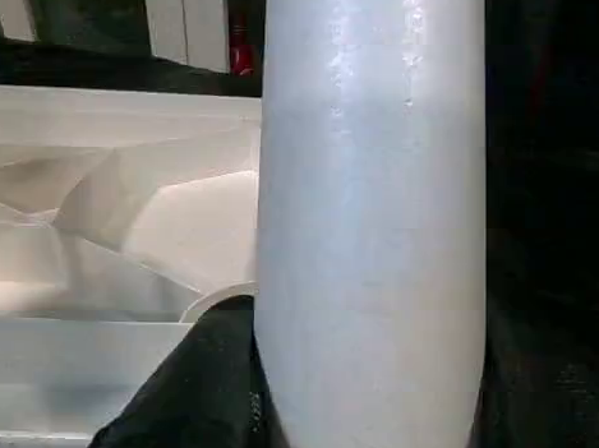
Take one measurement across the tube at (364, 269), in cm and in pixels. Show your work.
True size ≈ 4.1 cm
Edge pixels: (257, 269), (484, 269)
Size in pixels = 484 − 257 = 227 px
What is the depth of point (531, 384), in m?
0.074
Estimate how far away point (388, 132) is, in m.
0.082
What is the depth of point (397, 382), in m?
0.079
